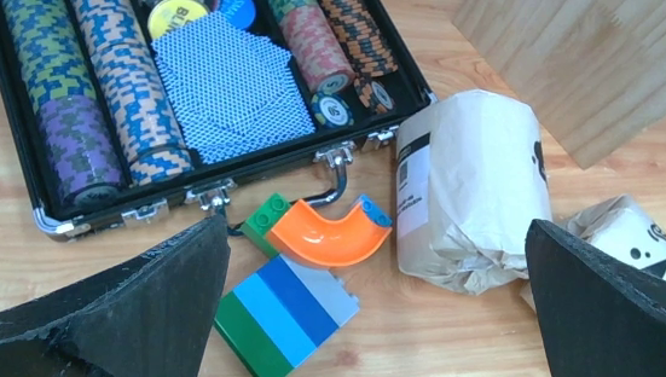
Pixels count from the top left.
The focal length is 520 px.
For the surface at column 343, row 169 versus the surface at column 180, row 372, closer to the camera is the surface at column 180, row 372.
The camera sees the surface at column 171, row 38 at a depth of 16.1 inches.
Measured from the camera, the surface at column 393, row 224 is 16.5 inches away.
